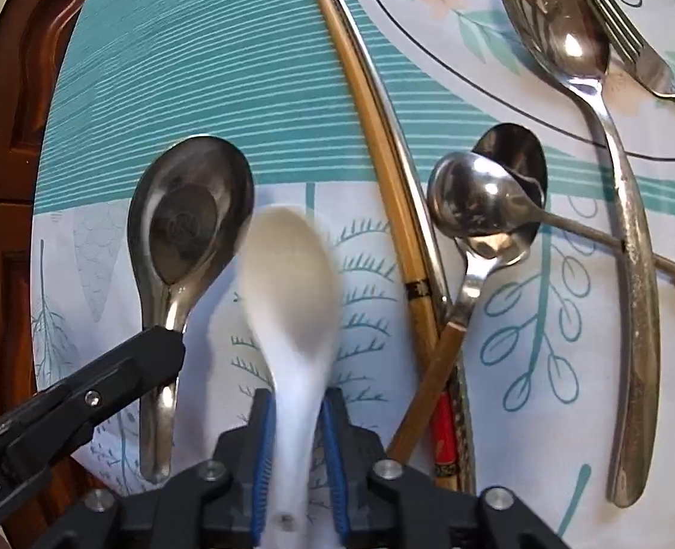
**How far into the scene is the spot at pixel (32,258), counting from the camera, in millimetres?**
207 mm

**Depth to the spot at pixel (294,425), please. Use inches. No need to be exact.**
4 in

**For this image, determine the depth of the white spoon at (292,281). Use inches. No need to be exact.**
5 in

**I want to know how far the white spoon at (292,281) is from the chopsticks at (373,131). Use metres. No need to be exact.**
0.06 m

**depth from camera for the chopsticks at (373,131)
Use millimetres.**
115 mm

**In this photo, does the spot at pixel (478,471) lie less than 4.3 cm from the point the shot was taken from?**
no

